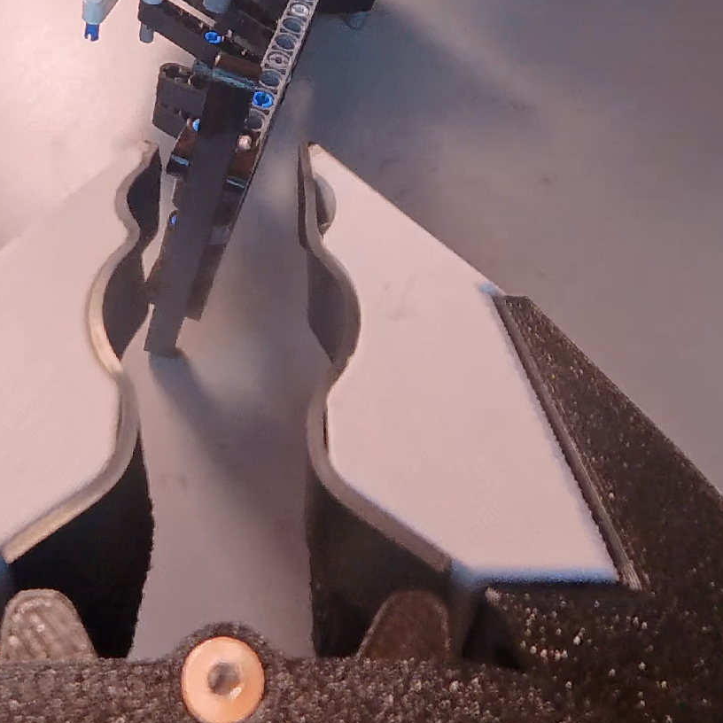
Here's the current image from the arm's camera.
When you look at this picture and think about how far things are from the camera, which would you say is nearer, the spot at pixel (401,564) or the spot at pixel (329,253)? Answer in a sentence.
Out of the spot at pixel (401,564) and the spot at pixel (329,253), closest to the camera is the spot at pixel (401,564).
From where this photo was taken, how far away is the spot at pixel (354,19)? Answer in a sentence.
From the viewpoint of this photo, the spot at pixel (354,19) is 25.8 cm away.
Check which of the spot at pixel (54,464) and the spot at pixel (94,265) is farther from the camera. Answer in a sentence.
Of the spot at pixel (54,464) and the spot at pixel (94,265), the more distant from the viewpoint is the spot at pixel (94,265).
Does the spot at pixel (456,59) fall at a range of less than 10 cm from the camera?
No
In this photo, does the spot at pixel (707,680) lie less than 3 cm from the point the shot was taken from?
No
